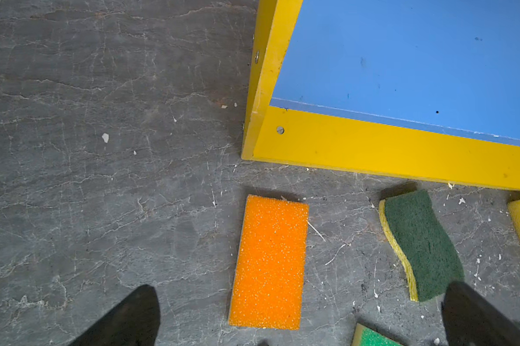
The camera is separated from the orange sponge by 0.28 m.
The width of the orange sponge is 0.07 m.
